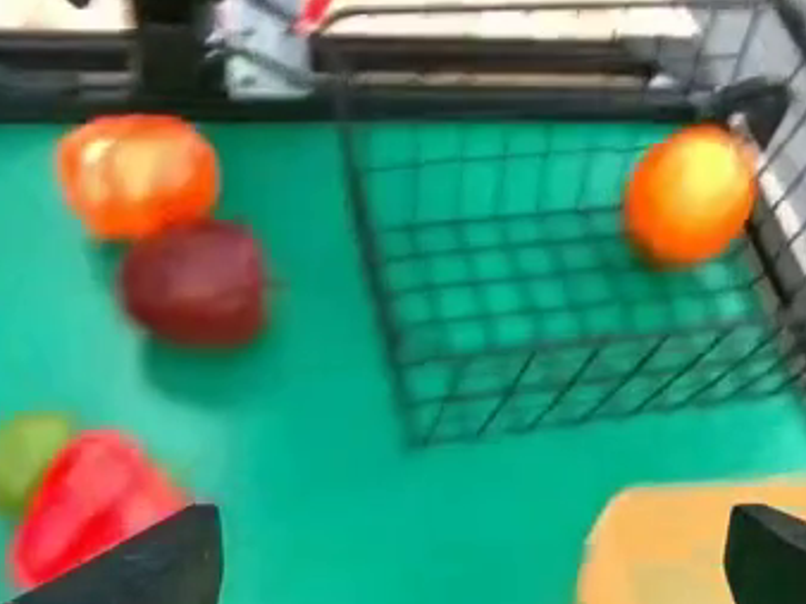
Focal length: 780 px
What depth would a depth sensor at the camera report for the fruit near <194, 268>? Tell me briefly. Depth: 376 millimeters.
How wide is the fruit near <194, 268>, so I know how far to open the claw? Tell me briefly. Maybe 72 millimeters.
